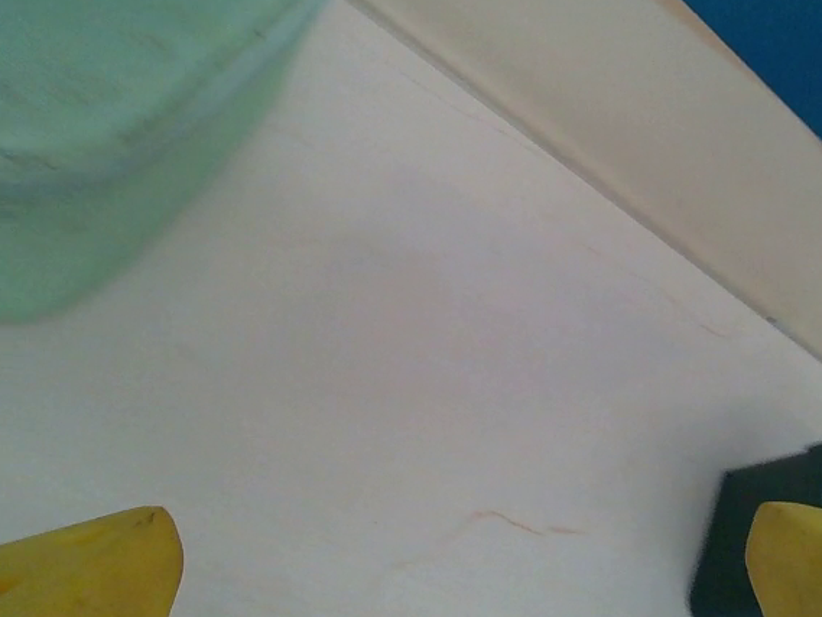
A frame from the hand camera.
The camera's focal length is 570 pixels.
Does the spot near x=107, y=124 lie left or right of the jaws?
left
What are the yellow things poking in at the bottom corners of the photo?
They are the fingertips of the gripper.
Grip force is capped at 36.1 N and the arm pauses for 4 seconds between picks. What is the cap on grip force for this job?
36.1 N
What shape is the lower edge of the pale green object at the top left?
Its lower edge is curved and rounded.
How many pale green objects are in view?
One
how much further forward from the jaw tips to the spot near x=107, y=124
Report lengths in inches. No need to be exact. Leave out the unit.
3
